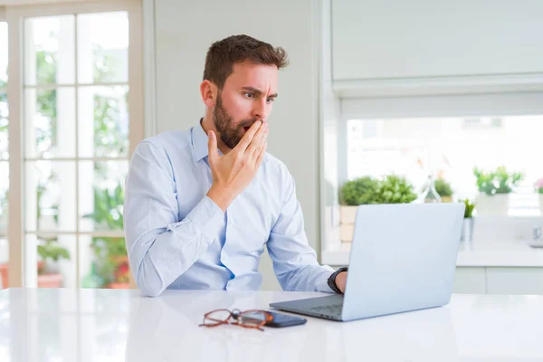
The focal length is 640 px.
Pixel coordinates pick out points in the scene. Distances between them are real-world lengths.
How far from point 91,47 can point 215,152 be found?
6.60 ft

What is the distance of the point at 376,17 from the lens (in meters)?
3.12

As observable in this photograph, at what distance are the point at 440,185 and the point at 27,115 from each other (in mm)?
2306

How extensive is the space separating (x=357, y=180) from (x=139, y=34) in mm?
1390

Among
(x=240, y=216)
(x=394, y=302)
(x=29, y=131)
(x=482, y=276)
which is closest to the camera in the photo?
(x=394, y=302)

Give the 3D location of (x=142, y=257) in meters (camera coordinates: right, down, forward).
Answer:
(-0.33, 0.20, 1.66)

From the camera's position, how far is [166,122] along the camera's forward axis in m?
3.22

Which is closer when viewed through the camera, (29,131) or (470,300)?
(470,300)

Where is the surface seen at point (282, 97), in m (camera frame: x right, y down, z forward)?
(0.05, -0.40, 3.09)

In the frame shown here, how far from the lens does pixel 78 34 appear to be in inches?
137

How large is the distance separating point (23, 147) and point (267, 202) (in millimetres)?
1997

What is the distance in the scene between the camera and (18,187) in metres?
3.46

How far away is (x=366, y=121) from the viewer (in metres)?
3.68

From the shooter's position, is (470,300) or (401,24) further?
(401,24)

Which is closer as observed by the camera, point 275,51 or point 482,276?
point 275,51

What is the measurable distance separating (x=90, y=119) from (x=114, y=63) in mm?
333

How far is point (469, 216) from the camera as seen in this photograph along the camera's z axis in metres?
3.32

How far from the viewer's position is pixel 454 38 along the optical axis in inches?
120

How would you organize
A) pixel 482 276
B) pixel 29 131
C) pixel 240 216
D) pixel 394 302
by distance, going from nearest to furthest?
pixel 394 302 < pixel 240 216 < pixel 482 276 < pixel 29 131

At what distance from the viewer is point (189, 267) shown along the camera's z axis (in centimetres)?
182

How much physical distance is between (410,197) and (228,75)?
1694 millimetres

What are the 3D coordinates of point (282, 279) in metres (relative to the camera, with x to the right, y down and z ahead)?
(0.04, 0.31, 2.01)

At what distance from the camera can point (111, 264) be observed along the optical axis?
3.53m
